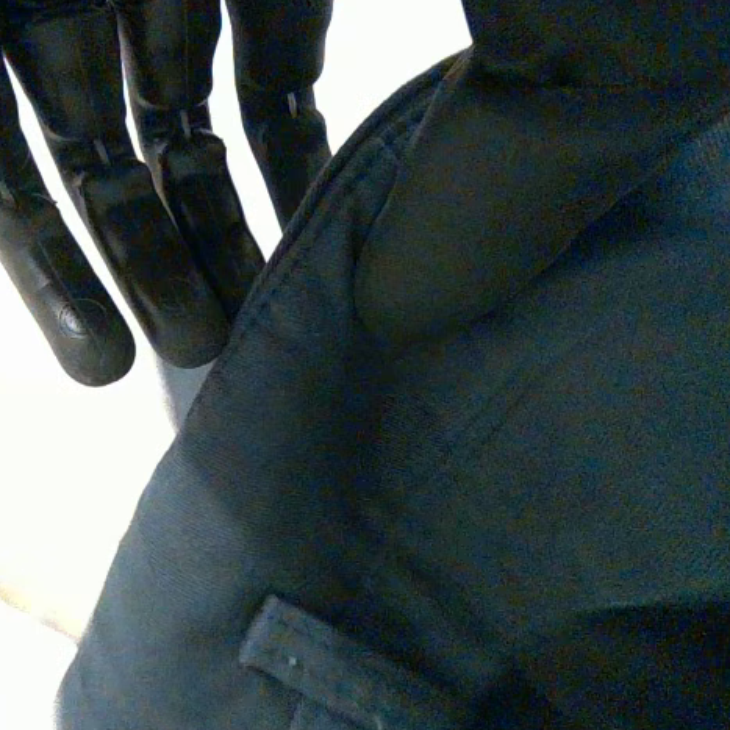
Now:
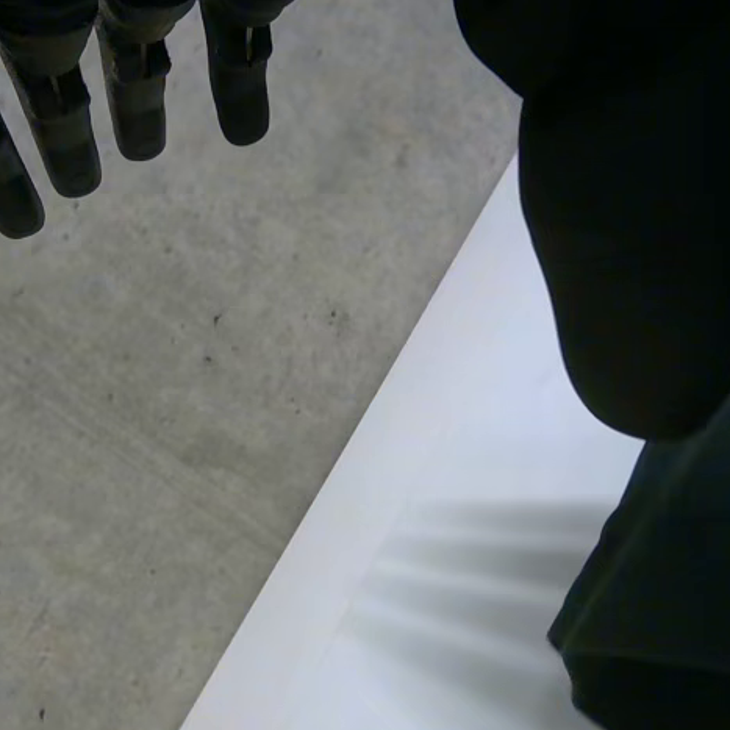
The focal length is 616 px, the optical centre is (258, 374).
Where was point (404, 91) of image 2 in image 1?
out of view
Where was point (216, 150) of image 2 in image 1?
out of view
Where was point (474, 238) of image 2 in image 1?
out of view
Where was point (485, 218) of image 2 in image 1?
out of view
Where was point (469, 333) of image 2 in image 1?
out of view
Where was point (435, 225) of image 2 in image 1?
out of view
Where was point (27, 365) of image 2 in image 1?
out of view
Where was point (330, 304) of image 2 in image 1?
out of view
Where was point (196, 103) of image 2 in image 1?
out of view
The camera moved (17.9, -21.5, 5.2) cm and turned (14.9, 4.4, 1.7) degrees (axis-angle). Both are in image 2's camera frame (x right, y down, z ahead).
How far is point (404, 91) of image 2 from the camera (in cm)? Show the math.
Same point in image 1: out of view, so can't triangulate
Estimated depth: about 68.7 cm
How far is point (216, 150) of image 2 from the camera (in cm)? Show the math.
Same point in image 1: out of view, so can't triangulate
Estimated depth: about 60.5 cm
